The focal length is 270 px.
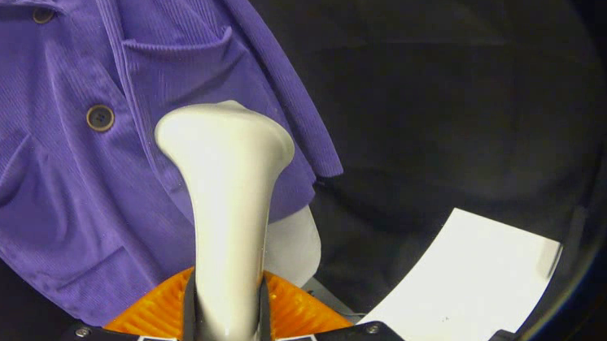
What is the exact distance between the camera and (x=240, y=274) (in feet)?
0.369

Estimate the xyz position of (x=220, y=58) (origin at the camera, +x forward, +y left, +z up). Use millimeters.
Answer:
(158, 52, 87)

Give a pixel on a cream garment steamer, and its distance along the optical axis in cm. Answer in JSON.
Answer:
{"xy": [226, 196], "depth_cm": 12.0}

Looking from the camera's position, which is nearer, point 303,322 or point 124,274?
point 303,322

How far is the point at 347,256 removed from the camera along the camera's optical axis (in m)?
1.011

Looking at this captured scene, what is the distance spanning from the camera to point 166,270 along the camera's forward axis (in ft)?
0.581

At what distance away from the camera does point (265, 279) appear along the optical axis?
0.406 feet

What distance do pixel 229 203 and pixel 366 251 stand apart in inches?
35.46

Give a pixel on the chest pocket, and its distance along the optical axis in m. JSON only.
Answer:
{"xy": [176, 58], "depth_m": 0.142}

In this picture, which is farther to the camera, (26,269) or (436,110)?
(436,110)

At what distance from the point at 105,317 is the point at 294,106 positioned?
30.6cm

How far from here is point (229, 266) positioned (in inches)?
4.41

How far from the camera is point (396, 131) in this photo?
59.5 centimetres

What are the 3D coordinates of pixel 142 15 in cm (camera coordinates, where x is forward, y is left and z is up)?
(12.9, 10.2, 12.6)

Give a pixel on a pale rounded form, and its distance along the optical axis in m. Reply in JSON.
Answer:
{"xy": [294, 245], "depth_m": 0.237}

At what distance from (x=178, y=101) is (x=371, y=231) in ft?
2.676

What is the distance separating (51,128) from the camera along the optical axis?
4.88 inches

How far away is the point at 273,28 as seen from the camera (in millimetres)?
662

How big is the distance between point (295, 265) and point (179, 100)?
0.198 meters

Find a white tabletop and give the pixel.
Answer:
(470, 292)

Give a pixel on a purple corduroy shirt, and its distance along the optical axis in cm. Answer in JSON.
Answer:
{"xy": [46, 123], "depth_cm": 12.1}

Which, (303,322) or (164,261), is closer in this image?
(303,322)
